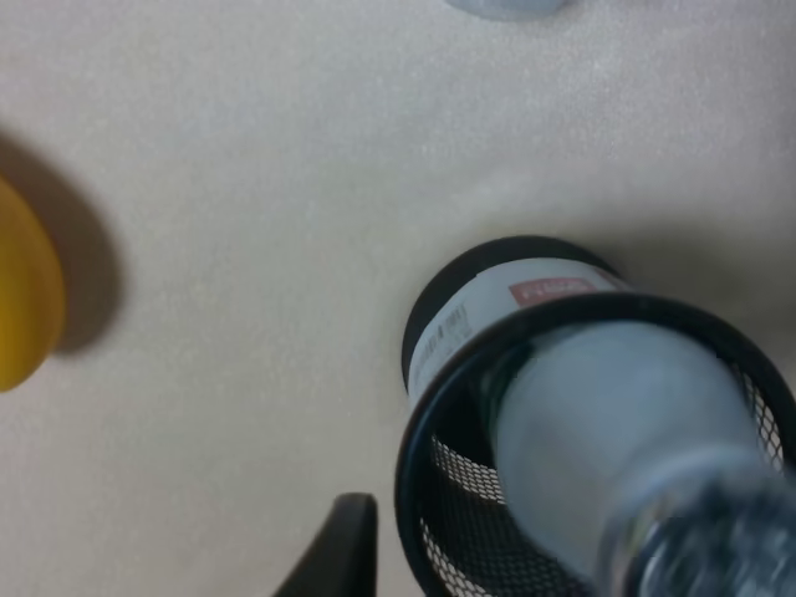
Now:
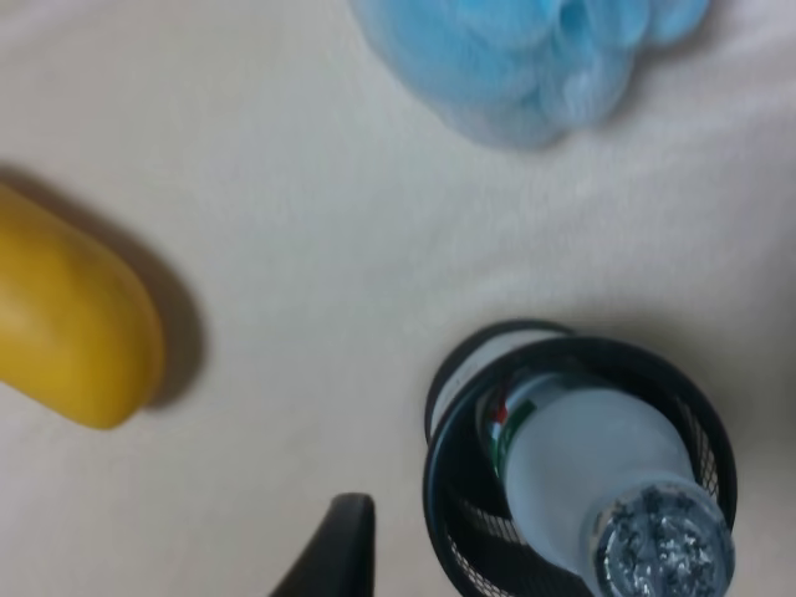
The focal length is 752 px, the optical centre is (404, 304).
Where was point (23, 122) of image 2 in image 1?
out of view
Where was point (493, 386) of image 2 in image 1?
[489, 357]
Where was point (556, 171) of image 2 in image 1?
[568, 40]
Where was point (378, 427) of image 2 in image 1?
[346, 370]
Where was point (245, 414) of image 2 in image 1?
[181, 360]
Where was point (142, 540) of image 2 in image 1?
[70, 505]
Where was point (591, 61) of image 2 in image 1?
out of view
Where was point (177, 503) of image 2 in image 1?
[107, 463]
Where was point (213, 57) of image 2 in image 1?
out of view
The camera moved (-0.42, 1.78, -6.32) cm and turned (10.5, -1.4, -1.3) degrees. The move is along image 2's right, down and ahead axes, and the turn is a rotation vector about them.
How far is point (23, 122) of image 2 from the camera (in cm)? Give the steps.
In image 1: out of view, so can't triangulate
Depth by eye ≈ 30.1 cm
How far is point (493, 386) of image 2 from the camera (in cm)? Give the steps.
In image 1: (489, 357)
Lens distortion: small
With the camera's turn undone = (489, 357) rotated by (-10.5, 1.4, 1.3) degrees = (508, 502)
Parallax in y = 502 - 386 = 116 px
Pixels from centre = 502 - 304 = 198 px
Depth = (focal length * move down - pixels from centre * move ahead) / parallax = (752 * 1.78 - 198 * (-6.32)) / 116 = (1338.56 - (-1251.36)) / 116 = 2589.92 / 116 = 22.3 cm
